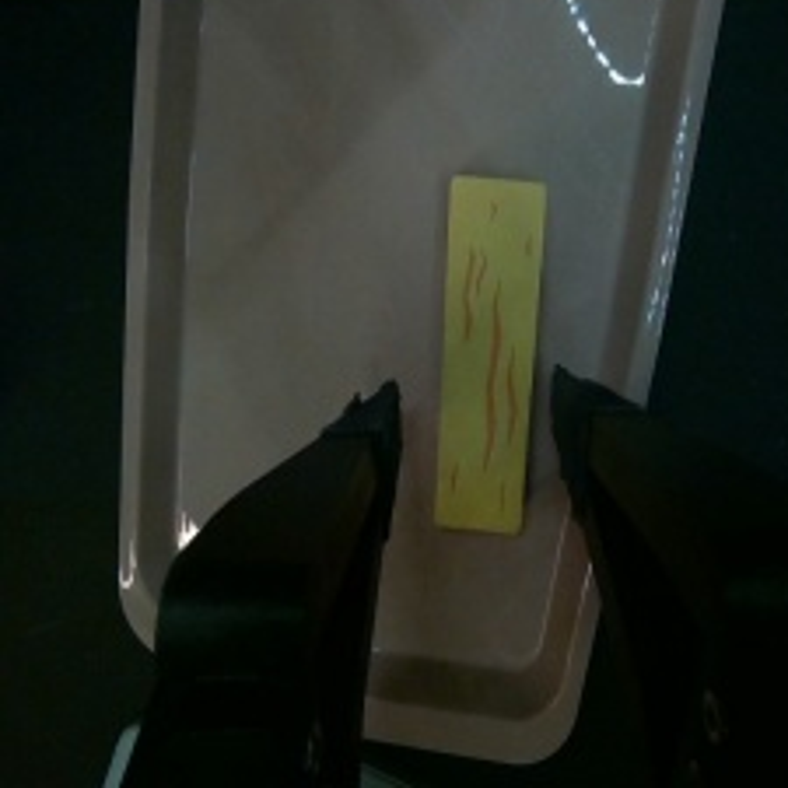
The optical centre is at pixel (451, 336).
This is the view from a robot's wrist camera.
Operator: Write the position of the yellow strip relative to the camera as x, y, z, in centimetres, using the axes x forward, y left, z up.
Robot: [15.0, -1.1, 0.6]
